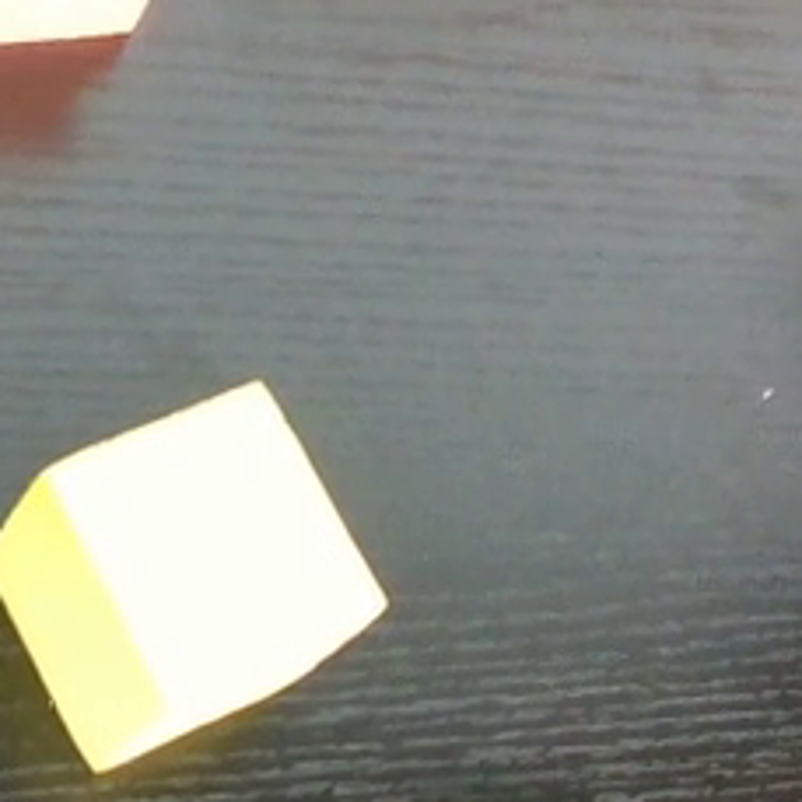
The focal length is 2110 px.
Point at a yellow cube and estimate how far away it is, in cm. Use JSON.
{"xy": [176, 569], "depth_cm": 28.4}
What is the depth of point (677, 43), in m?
0.394
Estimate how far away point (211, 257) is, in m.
0.347
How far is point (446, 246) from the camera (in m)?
0.362
